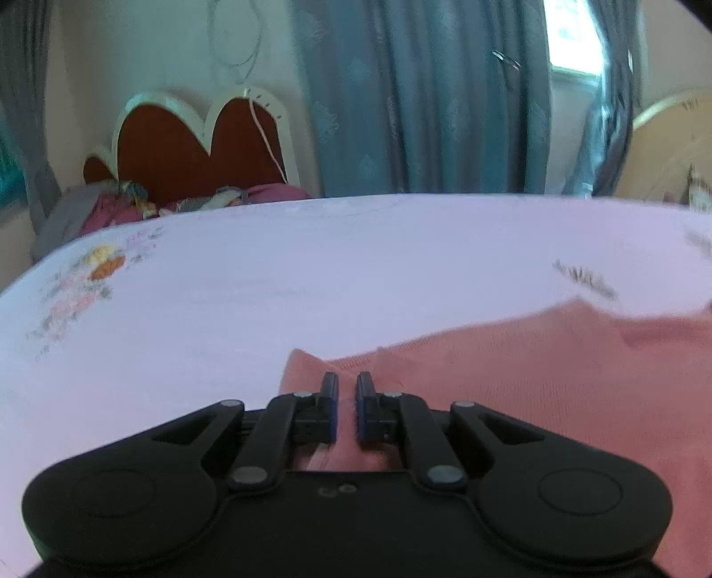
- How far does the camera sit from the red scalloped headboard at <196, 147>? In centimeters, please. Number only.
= 123.6
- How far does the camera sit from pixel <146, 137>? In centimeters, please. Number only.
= 123.7
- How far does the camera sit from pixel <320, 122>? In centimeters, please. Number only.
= 107.1
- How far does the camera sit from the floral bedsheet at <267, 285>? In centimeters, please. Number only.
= 25.7
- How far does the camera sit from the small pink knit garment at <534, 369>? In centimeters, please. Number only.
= 15.1
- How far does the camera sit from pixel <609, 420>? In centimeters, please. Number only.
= 11.5
